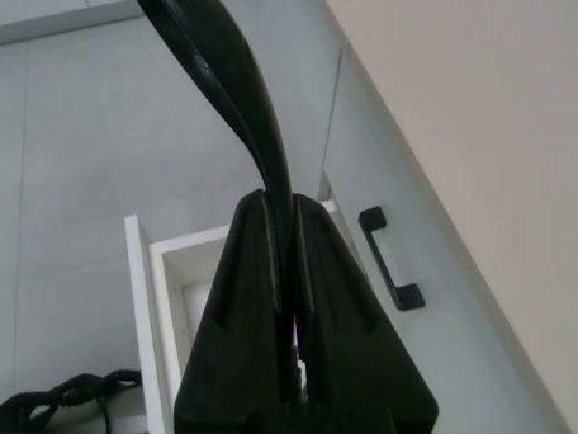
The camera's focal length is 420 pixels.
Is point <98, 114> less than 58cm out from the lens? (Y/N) N
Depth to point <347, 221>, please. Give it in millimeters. ~513mm
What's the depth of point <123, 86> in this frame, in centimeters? ~144.4cm
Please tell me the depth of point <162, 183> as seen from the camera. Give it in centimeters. ~125.2cm
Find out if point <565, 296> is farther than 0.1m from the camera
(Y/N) Y
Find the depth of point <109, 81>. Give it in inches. ~57.3in
